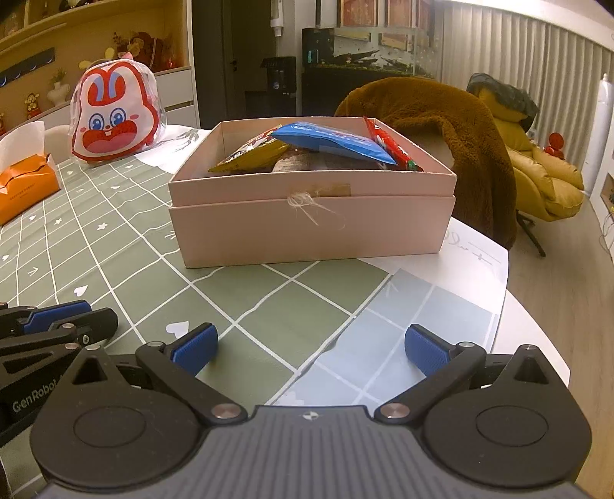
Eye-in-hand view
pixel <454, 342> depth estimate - 0.151 m.
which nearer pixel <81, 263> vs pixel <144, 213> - Pixel <81, 263>.
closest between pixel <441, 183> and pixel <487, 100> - Pixel <441, 183>.
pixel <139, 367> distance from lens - 0.070 m.
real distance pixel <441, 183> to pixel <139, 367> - 0.200 m.
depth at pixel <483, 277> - 0.197 m.
